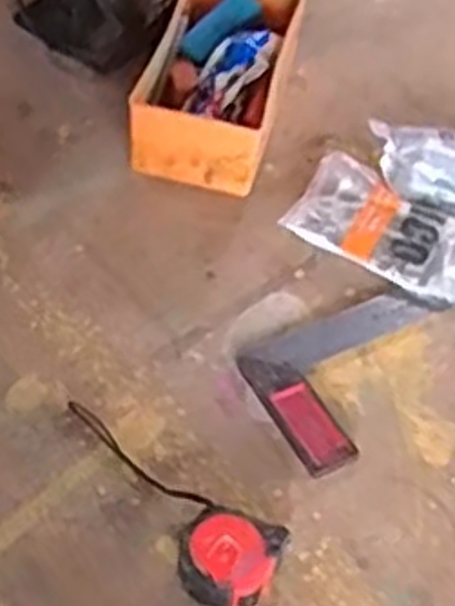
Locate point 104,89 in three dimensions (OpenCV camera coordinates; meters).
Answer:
(-0.125, -0.215, 1.072)

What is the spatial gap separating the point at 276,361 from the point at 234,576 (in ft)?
0.688

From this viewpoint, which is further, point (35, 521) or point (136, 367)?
point (136, 367)

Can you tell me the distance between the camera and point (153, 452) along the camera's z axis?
79.9 cm

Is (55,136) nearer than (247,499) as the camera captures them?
No

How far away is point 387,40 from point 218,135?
1.058 feet

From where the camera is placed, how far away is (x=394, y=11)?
1.214m

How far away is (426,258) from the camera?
0.934 meters

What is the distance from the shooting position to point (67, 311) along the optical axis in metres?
0.888

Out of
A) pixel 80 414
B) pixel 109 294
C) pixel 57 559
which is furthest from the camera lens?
pixel 109 294

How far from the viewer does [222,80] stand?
3.296ft

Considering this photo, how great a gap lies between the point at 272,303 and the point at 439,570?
273 mm

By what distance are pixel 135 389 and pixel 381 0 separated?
616mm

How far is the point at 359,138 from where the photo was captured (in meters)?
1.037

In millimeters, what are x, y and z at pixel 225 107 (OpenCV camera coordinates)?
(-2, -181, 994)

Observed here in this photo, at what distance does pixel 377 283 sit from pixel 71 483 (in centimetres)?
32.9

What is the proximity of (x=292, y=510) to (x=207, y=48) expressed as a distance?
500 millimetres

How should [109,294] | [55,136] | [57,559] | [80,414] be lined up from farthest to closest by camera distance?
[55,136] > [109,294] > [80,414] > [57,559]

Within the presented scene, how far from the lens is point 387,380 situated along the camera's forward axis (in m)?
0.870

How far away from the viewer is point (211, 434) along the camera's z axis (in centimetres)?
81.5

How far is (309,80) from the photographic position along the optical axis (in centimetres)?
109.3

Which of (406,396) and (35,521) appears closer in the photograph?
(35,521)

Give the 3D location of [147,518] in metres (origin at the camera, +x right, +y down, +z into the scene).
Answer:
(-0.058, 0.157, 0.755)
